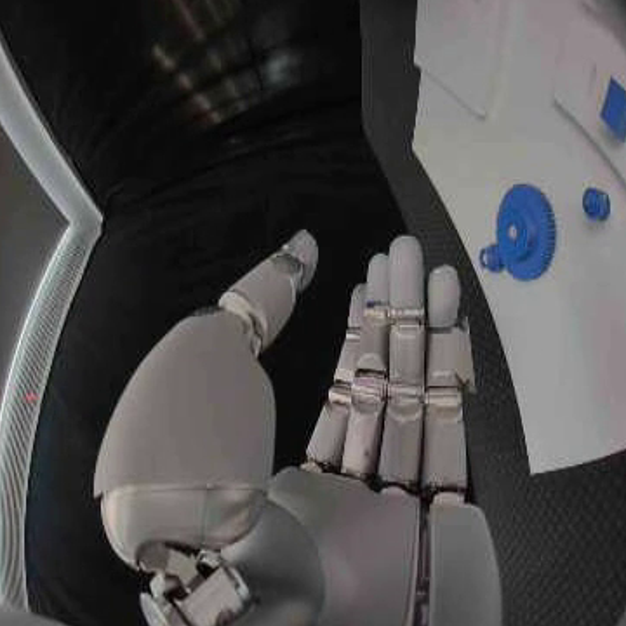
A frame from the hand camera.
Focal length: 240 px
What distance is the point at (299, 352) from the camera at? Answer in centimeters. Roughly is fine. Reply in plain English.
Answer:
The distance from the camera to the point at (299, 352) comes out to 77 centimeters.
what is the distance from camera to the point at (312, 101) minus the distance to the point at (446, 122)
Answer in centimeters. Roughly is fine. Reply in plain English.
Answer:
With the point at (446, 122) set to zero depth, the point at (312, 101) sits at 82 centimeters.
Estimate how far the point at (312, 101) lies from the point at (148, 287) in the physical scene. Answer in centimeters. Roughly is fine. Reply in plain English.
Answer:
In the real scene, the point at (148, 287) and the point at (312, 101) are separated by 110 centimeters, point to point.
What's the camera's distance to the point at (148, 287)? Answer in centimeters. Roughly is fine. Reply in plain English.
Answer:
The point at (148, 287) lies at roughly 97 centimeters from the camera.
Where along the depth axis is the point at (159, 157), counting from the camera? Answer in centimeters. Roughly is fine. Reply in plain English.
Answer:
From the look of it, the point at (159, 157) is 113 centimeters from the camera.
